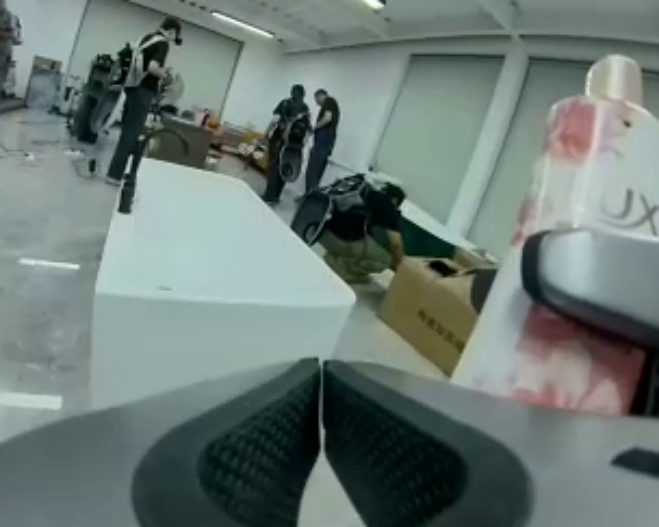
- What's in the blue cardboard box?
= The cardboard box is brown, not blue.
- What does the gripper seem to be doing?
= Handling a pink and white bottle
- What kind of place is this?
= A large, white-walled indoor workspace
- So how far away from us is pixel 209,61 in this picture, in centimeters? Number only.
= 503
